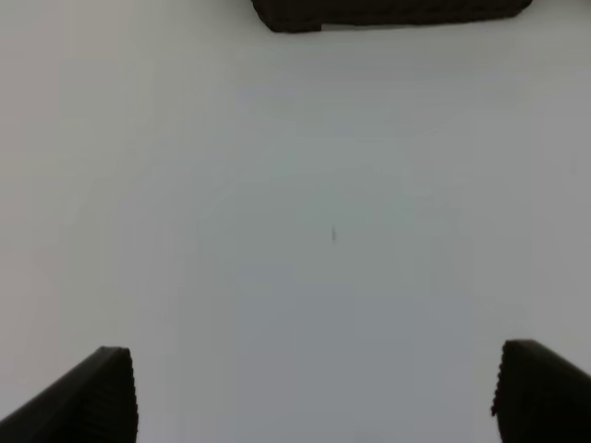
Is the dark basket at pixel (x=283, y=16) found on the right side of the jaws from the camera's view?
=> No.
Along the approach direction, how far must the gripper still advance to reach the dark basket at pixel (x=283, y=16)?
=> 369 millimetres.
